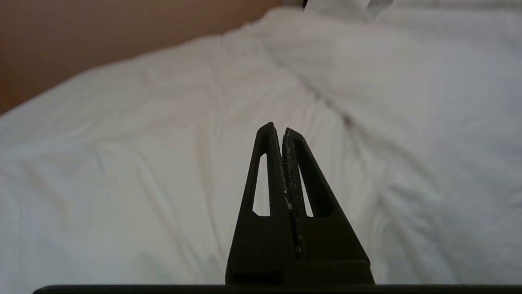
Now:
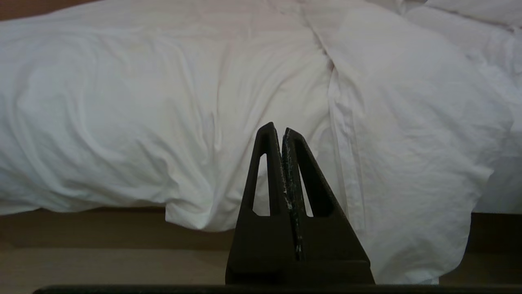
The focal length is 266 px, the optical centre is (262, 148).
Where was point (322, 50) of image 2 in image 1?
[323, 100]
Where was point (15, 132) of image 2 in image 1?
out of view
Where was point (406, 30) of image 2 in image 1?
[422, 48]
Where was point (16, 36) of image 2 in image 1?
out of view
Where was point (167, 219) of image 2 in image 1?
out of view
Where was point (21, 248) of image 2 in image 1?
out of view
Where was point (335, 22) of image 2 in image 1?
[326, 59]
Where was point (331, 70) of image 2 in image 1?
[349, 128]
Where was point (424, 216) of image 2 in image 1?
out of view
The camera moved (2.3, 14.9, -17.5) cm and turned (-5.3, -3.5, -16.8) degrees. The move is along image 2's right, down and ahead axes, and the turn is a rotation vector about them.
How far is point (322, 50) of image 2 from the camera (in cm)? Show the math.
Same point in image 1: (323, 100)
Lens distortion: small
With the camera's turn undone = (323, 100) rotated by (5.3, 3.5, 16.8) degrees = (357, 96)
Shift in y = 96 - 50 = 46 px
Pixels from centre = 96 - 148 = -52 px
Depth = (focal length * move down - pixels from centre * move ahead) / shift = (266 * 14.9 - (-52) * (-17.5)) / 46 = (3963.4 - 910) / 46 = 3053.4 / 46 = 66.4 cm
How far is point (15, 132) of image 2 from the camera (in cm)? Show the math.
Same point in image 1: out of view, so can't triangulate
Depth by eye ~ 51.6 cm
